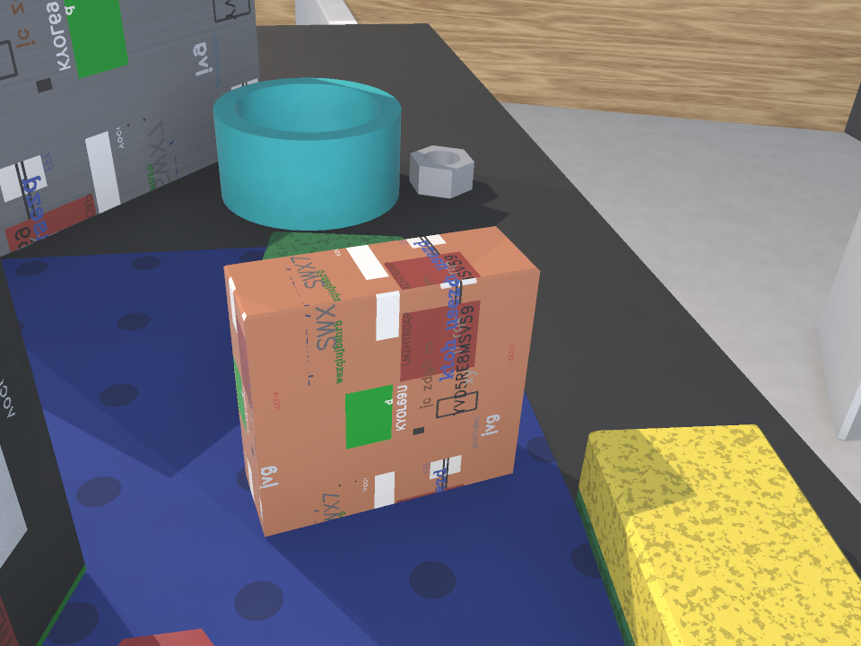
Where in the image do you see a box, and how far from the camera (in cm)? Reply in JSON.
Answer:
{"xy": [378, 371], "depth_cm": 23.2}

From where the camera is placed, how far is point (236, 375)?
0.25 meters

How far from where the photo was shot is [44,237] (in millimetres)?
399

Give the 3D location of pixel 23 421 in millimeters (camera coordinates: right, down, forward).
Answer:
(-97, 23, 197)

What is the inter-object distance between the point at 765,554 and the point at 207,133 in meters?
0.37

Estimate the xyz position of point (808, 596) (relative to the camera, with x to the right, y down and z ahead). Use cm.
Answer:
(9.3, 6.7, 20.3)

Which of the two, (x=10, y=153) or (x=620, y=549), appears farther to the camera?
(x=10, y=153)

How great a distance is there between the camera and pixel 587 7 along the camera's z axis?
274.6 centimetres

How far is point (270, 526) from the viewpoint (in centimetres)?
24.8

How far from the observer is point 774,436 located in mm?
302

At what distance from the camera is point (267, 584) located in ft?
0.78

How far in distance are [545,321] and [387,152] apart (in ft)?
0.43

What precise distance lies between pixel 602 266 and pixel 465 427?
0.17 metres

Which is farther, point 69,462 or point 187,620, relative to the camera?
point 69,462

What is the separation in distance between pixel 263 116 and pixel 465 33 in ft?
8.36

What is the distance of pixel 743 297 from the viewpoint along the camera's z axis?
1.89 meters

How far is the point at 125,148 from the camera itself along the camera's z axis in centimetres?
42.4

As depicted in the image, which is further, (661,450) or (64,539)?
(661,450)
